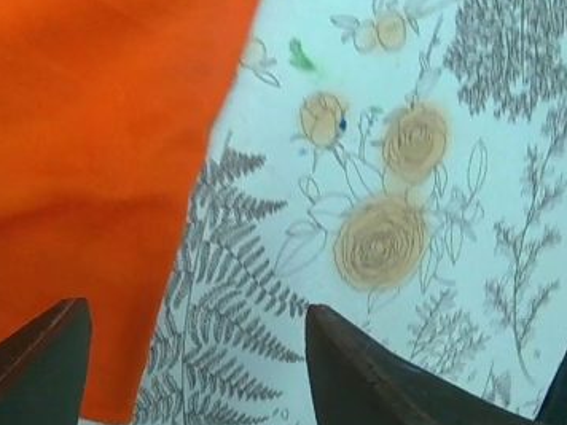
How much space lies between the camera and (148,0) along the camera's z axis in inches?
7.51

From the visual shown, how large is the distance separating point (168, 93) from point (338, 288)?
10.4cm

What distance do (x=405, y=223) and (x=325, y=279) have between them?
38 millimetres

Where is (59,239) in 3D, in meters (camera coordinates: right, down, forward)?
(-0.074, 0.009, 0.200)

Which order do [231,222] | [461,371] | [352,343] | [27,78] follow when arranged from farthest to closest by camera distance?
[461,371], [231,222], [27,78], [352,343]

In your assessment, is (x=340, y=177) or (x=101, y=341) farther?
(x=340, y=177)

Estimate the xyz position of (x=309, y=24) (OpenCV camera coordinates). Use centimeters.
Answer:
(0.8, -6.4, 21.8)

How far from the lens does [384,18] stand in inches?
8.92

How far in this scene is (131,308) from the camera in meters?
0.215

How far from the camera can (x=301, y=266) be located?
242 millimetres

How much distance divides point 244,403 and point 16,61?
6.13 inches

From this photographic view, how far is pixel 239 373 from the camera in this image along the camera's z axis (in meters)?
0.246

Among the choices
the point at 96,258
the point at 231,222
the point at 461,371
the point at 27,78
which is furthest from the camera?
the point at 461,371

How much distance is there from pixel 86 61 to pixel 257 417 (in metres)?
0.155

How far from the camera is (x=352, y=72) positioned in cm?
22.8

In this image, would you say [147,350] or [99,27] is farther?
[147,350]

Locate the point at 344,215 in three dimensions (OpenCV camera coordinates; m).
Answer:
(0.023, 0.001, 0.243)

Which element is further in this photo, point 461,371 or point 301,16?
point 461,371

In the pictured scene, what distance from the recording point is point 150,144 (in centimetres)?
20.1

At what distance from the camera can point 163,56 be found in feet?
0.642

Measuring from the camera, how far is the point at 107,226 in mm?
204

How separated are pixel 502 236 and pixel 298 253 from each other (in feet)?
0.296

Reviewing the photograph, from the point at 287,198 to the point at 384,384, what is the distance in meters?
0.142
